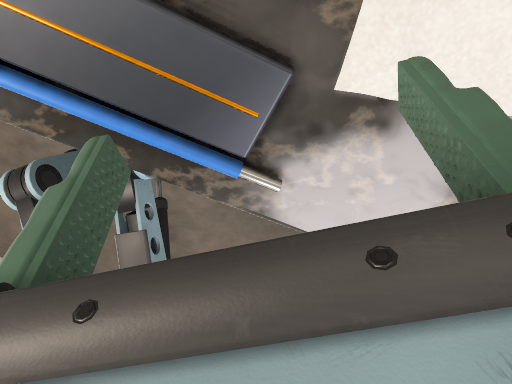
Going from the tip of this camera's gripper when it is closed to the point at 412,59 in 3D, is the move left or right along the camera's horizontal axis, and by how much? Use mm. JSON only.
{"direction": "right", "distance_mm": 55}

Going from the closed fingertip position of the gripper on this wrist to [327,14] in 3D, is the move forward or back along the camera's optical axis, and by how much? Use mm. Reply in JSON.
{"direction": "forward", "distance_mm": 109}

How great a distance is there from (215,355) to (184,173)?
31.5 centimetres

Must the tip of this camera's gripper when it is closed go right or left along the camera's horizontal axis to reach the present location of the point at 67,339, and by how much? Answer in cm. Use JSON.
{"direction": "left", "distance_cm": 2.9}

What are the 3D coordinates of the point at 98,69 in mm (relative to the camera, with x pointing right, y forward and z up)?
(-116, 283, 90)

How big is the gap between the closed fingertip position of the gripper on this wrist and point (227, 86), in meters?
0.15

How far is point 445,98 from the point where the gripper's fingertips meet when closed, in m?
0.07

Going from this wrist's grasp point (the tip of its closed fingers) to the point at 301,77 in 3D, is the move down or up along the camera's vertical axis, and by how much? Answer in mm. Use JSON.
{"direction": "up", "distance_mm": 59}

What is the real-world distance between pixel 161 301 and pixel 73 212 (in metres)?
0.07

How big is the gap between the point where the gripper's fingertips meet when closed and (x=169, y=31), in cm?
14.9

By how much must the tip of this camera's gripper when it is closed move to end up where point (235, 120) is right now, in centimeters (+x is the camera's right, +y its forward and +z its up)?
(-1.5, 15.5, 2.9)

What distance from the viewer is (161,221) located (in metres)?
0.82

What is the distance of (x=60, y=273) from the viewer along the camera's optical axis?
106mm

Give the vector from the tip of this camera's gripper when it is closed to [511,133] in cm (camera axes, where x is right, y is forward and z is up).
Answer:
(6.2, -5.8, -1.3)

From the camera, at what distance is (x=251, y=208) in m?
0.39

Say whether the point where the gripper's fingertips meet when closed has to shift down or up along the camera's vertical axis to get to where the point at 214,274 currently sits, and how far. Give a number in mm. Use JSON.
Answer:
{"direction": "down", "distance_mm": 41}

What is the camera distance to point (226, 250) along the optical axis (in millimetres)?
69

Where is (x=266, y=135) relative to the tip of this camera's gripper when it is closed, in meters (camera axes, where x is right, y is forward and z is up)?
(0.010, 0.177, 0.021)

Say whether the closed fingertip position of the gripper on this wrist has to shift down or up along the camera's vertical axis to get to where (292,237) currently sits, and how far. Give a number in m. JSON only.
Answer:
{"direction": "down", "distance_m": 0.035}

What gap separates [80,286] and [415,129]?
0.11 meters
